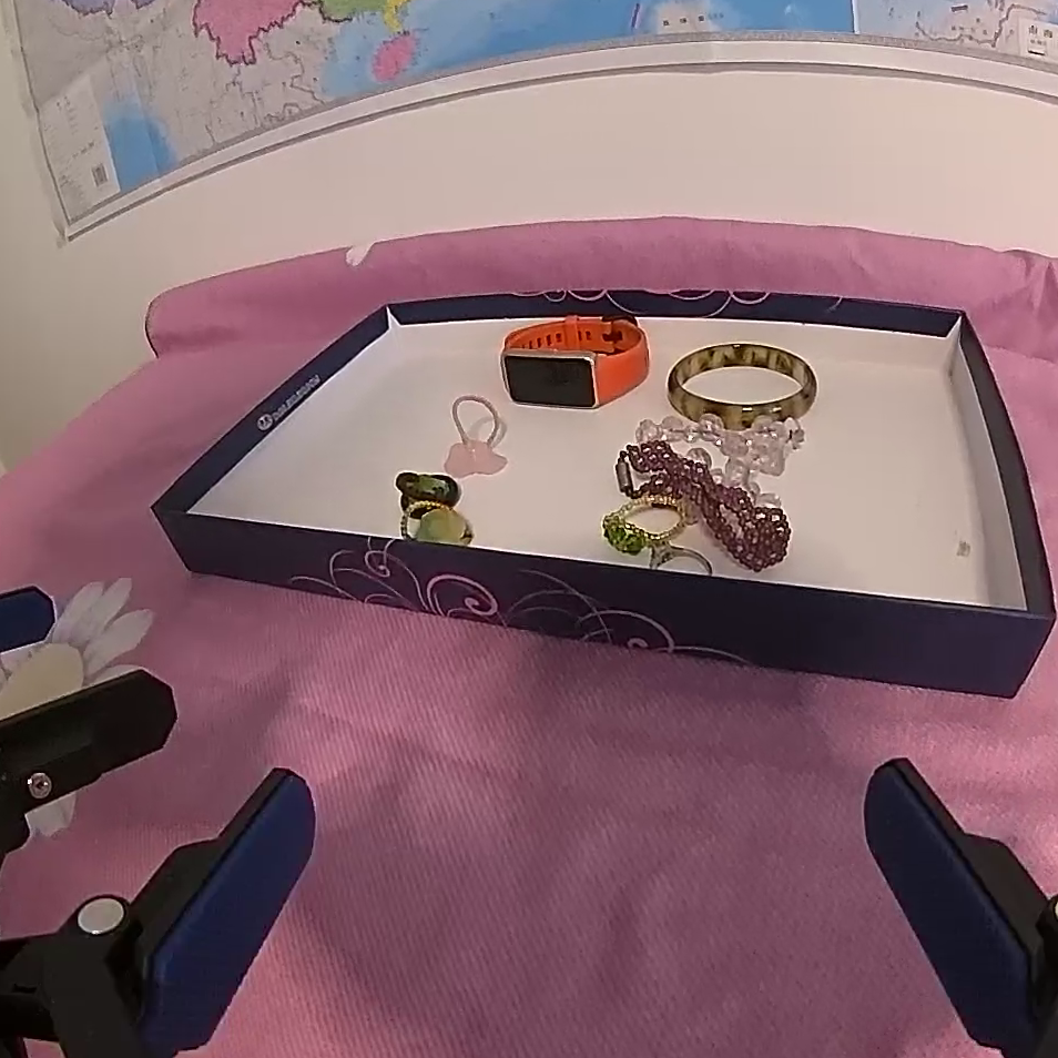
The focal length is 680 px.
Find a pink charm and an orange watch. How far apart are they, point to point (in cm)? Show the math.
Pink charm: pixel (474, 455), depth ≈ 25.3 cm
Orange watch: pixel (572, 359), depth ≈ 26.6 cm
Gap in the image plane ≈ 5.6 cm
Depth gap = 26.6 − 25.3 = 1.3 cm
Straight-line distance = √(gap in the image plane² + depth gap²) = √(5.6² + 1.3²) = 5.7 cm
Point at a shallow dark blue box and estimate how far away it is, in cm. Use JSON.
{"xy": [912, 470], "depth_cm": 22.3}
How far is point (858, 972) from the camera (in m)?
0.113
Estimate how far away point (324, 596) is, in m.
0.221
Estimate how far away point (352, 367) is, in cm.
32.6
